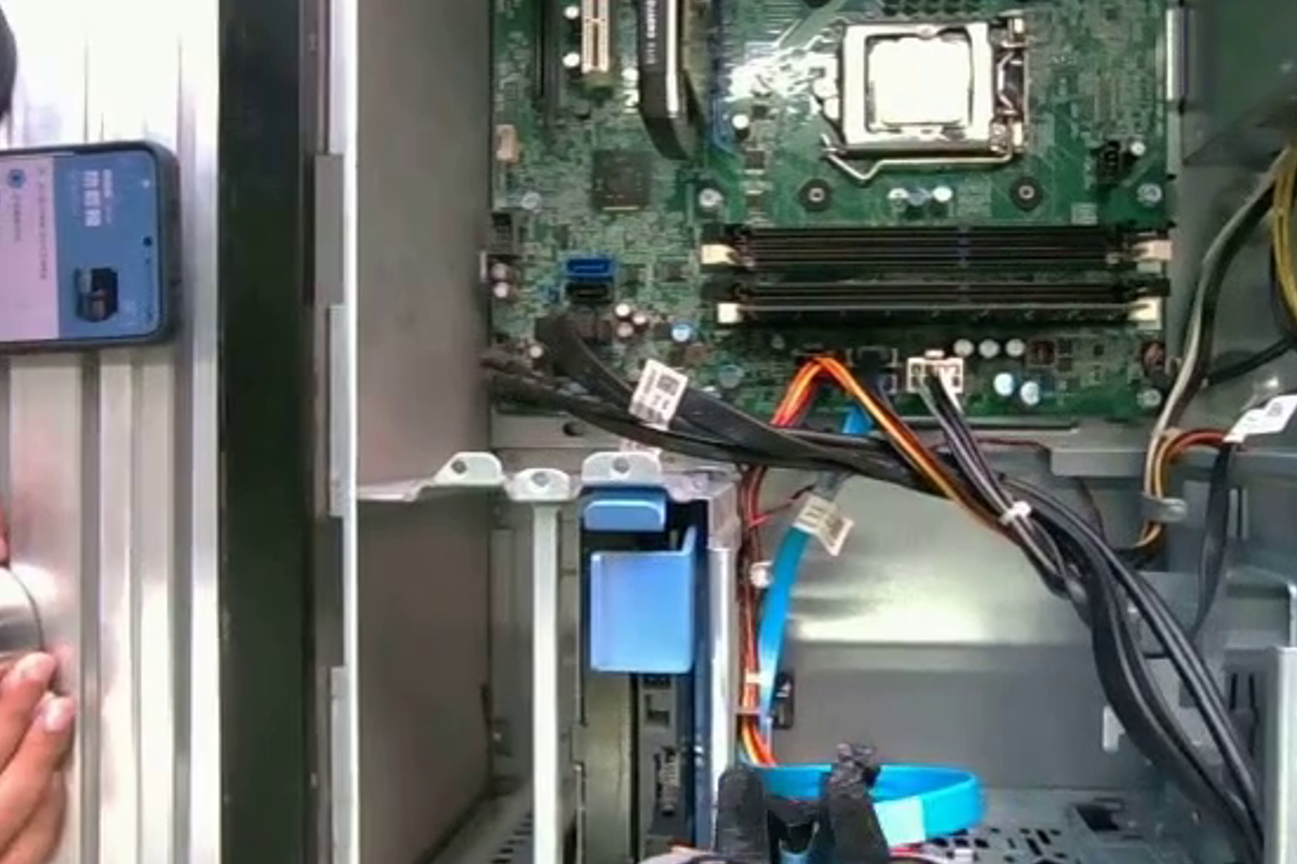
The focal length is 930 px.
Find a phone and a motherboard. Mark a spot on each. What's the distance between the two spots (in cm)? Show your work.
Phone: pixel (81, 220), depth ~ 36.3 cm
Motherboard: pixel (822, 109), depth ~ 33.8 cm
Difference in the image plane ~ 29.2 cm
Depth difference = 36.3 - 33.8 = 2.5 cm
Distance = sqrt(difference in the image plane**2 + depth difference**2) = sqrt(29.2**2 + 2.5**2) = 29.3 cm
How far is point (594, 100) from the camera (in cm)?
34.3
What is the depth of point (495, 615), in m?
0.359
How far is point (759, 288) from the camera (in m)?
0.329
